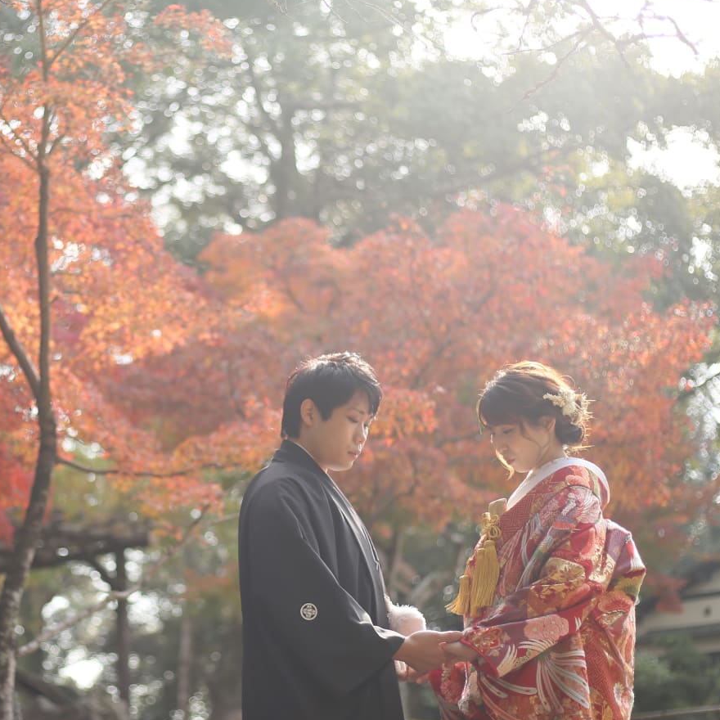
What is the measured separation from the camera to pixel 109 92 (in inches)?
254

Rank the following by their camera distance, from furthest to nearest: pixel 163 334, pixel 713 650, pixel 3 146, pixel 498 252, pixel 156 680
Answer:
pixel 156 680, pixel 713 650, pixel 498 252, pixel 163 334, pixel 3 146

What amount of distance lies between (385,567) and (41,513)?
5.01m

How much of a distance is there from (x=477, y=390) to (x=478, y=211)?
2.49 meters

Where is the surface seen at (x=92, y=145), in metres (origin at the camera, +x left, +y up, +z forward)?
(1.74, 1.39, 6.55)

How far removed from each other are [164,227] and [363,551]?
44.7 ft

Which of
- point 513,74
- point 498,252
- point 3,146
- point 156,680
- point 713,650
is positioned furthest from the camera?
point 156,680

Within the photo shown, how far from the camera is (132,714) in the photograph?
2058 cm

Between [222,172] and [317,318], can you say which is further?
[222,172]

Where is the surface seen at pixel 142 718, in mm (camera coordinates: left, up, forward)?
(4339, -7167, 19898)

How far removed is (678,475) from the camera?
12.2m

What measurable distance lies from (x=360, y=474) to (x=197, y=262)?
486 cm

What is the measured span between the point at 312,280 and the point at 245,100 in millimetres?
5762

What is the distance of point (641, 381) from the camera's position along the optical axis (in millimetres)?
8822

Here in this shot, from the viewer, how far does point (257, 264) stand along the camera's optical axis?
12.2 meters

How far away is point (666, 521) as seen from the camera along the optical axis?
12.3 meters

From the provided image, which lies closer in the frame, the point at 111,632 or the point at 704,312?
the point at 704,312

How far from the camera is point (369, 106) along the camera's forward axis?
1508cm

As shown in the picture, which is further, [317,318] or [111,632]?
[111,632]

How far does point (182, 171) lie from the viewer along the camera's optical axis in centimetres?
1680

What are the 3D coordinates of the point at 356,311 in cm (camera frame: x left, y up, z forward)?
(4, 49, 1014)

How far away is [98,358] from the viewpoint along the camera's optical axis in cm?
882

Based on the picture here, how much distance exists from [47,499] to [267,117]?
1042cm
